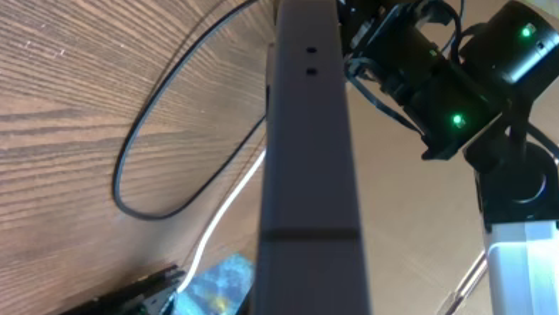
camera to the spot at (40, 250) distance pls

346 mm

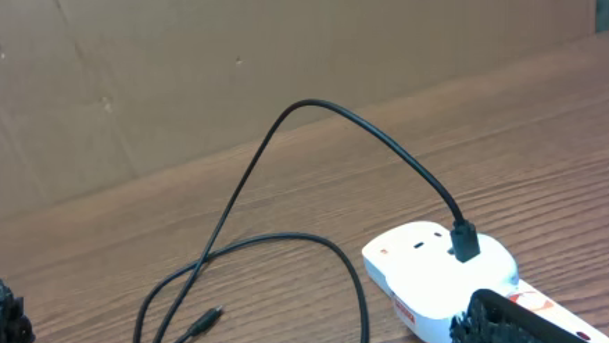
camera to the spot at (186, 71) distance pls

590 mm

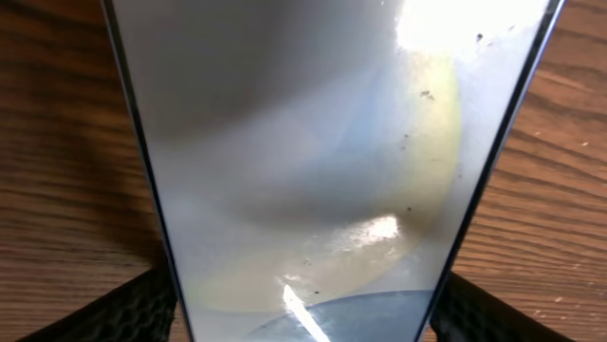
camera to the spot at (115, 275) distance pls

95 mm

